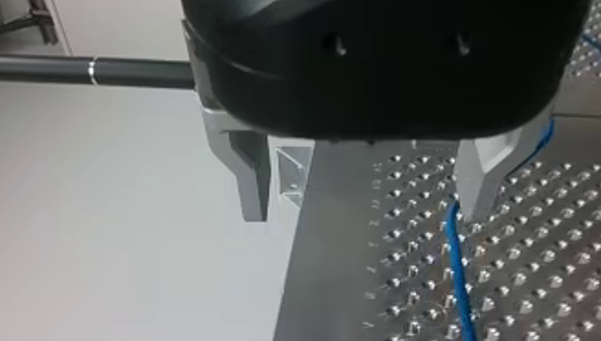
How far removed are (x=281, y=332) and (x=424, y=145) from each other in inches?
7.61

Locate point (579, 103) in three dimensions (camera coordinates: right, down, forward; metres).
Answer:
(0.233, -0.056, 0.458)

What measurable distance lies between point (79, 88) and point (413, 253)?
5.962 ft

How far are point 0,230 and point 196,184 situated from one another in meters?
0.46

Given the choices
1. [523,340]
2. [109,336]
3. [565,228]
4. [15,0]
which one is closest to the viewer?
[523,340]

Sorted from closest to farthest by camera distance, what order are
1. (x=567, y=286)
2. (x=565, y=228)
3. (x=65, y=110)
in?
(x=567, y=286) < (x=565, y=228) < (x=65, y=110)

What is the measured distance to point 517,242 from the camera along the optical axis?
0.34m

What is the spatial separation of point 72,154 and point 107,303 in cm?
59.6

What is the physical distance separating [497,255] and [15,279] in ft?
3.81

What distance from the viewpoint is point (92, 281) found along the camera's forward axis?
1202mm

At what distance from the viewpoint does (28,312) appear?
114.3 centimetres

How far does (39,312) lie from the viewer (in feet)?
3.74

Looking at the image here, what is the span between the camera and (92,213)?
4.528 ft

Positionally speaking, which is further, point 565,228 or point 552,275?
point 565,228

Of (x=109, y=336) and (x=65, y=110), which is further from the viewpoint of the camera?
(x=65, y=110)

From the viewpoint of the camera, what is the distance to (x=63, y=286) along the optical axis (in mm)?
1194

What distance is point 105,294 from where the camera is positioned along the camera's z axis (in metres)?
1.17

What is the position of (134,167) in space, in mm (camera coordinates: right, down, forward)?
(-447, -7, 1528)

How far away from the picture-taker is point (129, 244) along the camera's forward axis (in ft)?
4.22

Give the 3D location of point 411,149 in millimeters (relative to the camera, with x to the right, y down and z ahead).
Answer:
(84, -16, 419)

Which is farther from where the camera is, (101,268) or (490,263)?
(101,268)

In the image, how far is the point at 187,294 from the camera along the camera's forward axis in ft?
3.80

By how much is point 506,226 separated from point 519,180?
49 millimetres
